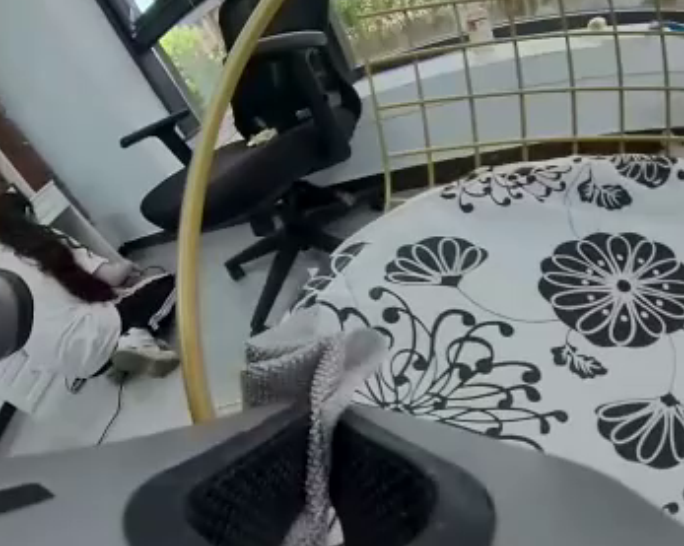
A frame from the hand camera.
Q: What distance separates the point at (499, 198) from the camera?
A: 19.6 centimetres
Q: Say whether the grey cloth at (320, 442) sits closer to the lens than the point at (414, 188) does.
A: yes
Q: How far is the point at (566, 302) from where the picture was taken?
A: 15.8 centimetres
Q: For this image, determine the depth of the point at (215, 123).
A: 17.6 centimetres
